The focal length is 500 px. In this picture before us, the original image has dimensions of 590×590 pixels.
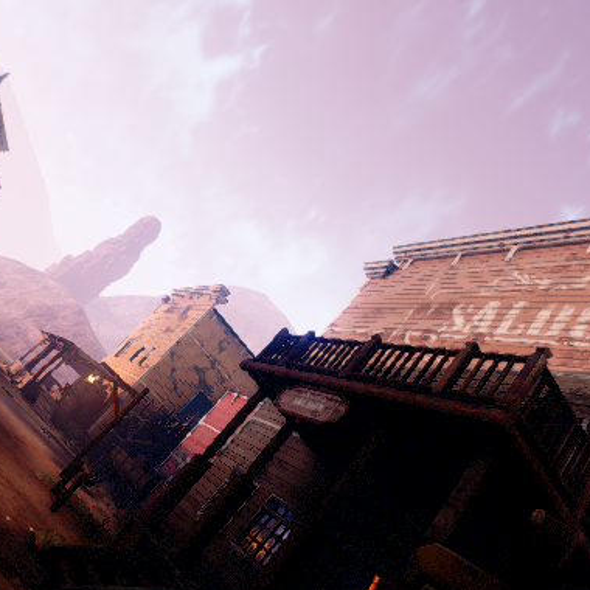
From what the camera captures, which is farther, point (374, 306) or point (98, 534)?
point (374, 306)

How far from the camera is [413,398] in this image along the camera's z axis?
22.6 feet

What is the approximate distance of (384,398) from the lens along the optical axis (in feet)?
23.7

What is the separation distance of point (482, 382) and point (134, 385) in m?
24.0

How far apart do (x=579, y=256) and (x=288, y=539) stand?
32.7 ft

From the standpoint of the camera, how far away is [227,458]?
564 inches

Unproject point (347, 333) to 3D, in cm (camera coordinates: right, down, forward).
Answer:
(153, 126, 1617)

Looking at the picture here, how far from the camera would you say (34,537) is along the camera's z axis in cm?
657

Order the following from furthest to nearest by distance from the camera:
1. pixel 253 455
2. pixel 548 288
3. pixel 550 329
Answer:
pixel 253 455 > pixel 548 288 > pixel 550 329

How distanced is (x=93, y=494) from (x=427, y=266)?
13.2 meters

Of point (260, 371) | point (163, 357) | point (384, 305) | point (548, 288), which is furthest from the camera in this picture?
point (163, 357)

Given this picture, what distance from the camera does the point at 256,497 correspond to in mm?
12233

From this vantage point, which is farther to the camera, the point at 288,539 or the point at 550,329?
the point at 550,329

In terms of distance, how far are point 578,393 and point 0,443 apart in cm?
1158

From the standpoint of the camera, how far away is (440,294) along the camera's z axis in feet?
49.1

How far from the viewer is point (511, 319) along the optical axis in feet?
40.6

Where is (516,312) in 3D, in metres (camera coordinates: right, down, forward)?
(5.04, 0.46, 12.48)

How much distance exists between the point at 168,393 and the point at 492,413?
24.9 meters

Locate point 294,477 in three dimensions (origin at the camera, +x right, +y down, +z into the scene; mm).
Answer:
(-89, 4469, 12058)

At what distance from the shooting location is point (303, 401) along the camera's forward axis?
27.3 feet

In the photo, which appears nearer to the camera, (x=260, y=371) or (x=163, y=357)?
(x=260, y=371)

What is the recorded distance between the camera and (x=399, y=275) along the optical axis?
56.5ft

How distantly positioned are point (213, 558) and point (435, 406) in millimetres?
7723
